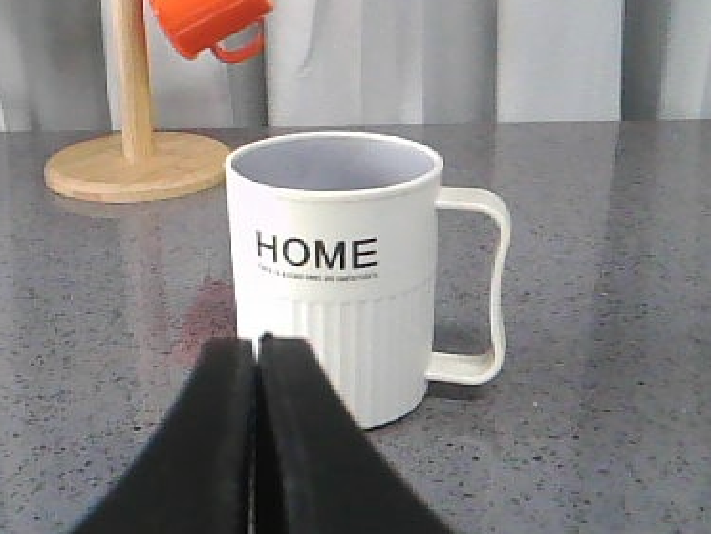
How far away from the viewer does the surface at x=195, y=320 sit, in mm? Digits only.

452

How much distance separates the camera from the surface at x=599, y=320, in mm? Digits only.

457

How far away does the surface at x=543, y=224 sit from the point where this was shot, in mm? Digits only.

567

Which one is more distant from the lens: the surface at x=631, y=475 or the surface at x=593, y=133?

surface at x=593, y=133

How far into the scene is the surface at x=444, y=22, counting from the camera, in mm? Digits only.

741

Estimate the distance from the camera to the surface at x=86, y=383. Give it in mm. Digits only.

397

Let me check the distance from the surface at x=195, y=320 to the surface at x=631, y=475. Give it in mm. Digits only.

205

